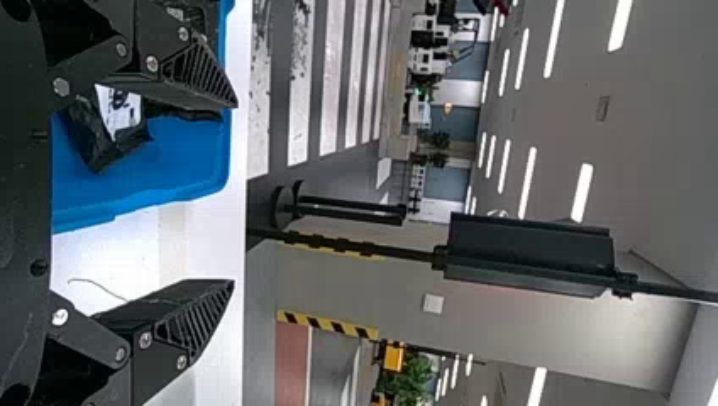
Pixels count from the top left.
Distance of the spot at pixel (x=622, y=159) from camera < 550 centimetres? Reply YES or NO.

YES

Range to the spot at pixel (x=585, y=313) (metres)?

That's 2.35 metres.

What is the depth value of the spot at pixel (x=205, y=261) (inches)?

21 inches from the camera.

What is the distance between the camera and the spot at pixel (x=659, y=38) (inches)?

Its depth is about 118 inches.

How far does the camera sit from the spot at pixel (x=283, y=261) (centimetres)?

The spot at pixel (x=283, y=261) sits about 274 centimetres away.

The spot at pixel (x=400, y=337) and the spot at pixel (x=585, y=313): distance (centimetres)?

Looks like 123 centimetres.

